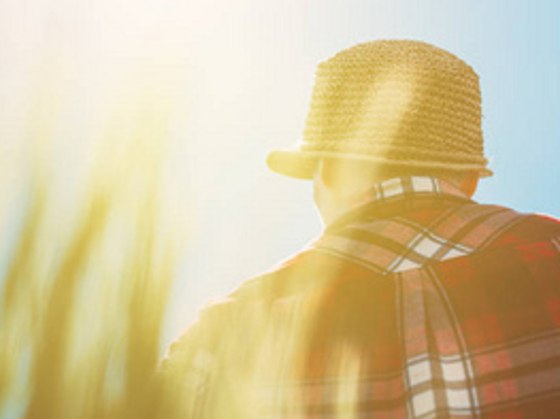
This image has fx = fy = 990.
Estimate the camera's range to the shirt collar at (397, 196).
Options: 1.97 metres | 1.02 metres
1.02 metres
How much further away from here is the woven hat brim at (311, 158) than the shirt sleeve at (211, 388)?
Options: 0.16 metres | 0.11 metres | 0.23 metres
0.16 metres
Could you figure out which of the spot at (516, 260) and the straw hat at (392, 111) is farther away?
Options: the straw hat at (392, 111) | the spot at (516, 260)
the straw hat at (392, 111)
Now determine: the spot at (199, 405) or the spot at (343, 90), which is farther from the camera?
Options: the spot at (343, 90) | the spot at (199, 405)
the spot at (343, 90)
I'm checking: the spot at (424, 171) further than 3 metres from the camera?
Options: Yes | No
No
